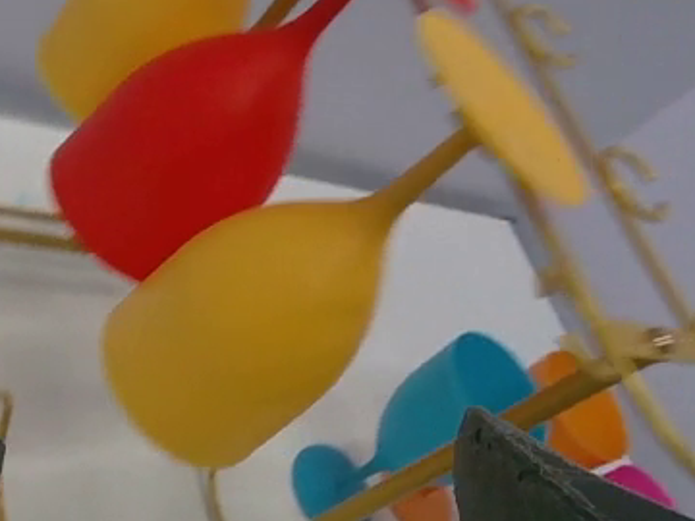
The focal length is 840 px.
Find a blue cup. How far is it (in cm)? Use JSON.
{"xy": [472, 365], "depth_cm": 53.9}
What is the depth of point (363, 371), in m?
0.722
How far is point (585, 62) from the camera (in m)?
0.826
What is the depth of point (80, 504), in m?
0.496
